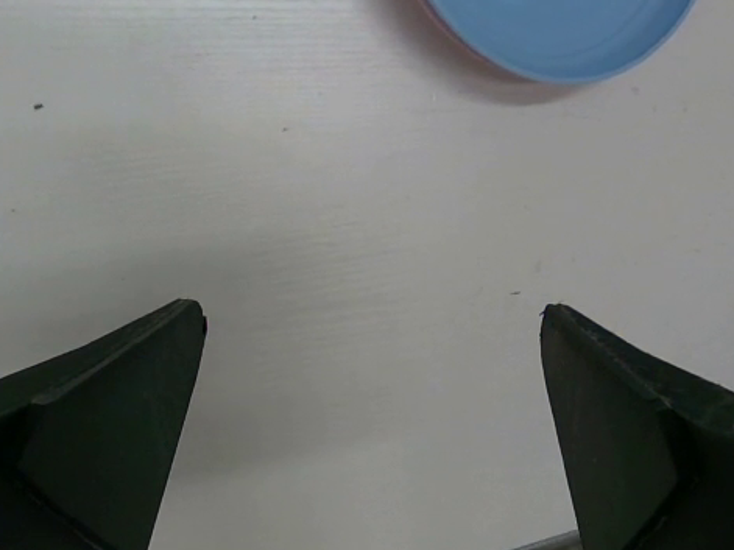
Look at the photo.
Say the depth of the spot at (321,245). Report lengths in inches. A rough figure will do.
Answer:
13in from the camera.
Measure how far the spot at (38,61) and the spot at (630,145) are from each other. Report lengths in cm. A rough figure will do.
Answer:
My estimate is 32cm.
